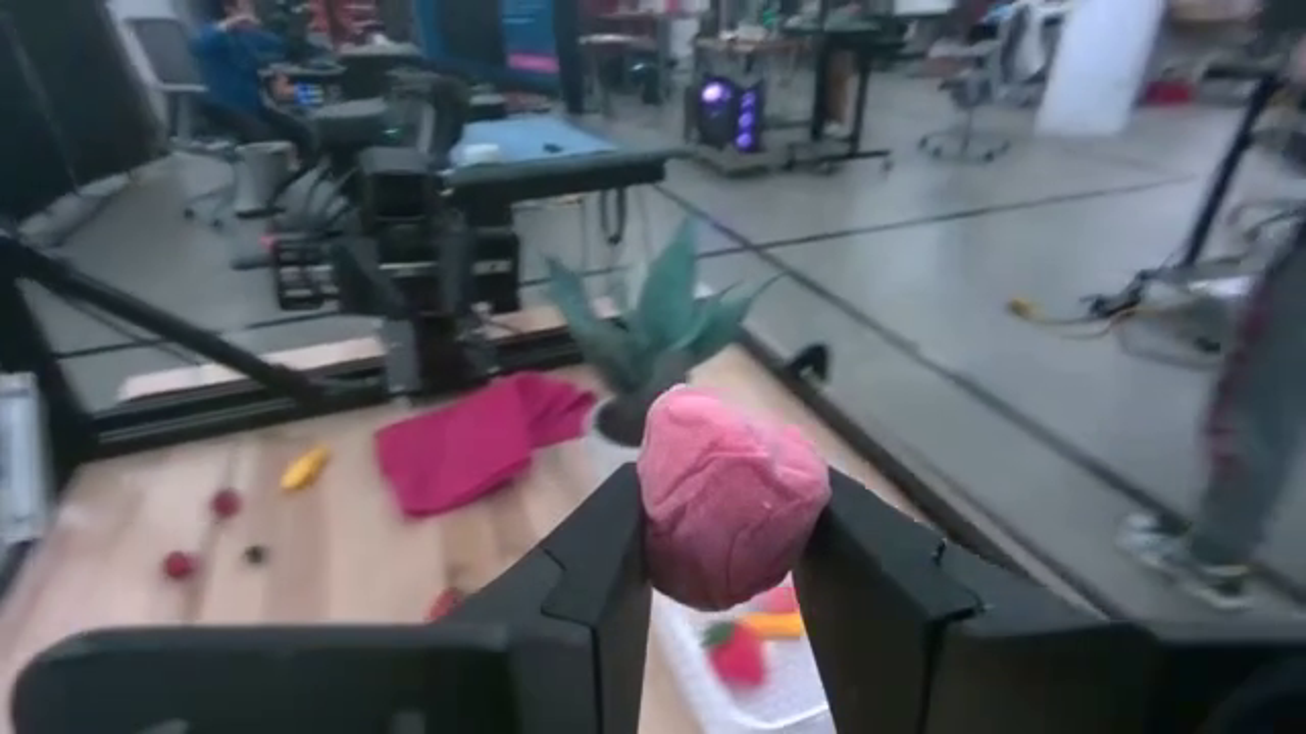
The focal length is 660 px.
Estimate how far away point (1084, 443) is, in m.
2.13
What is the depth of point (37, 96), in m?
3.76
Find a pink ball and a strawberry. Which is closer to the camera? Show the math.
Pink ball: pixel (731, 469), depth ≈ 8.9 cm
Strawberry: pixel (731, 643), depth ≈ 43.7 cm
Depths: 8.9 < 43.7
Closer: pink ball
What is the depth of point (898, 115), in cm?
573.7
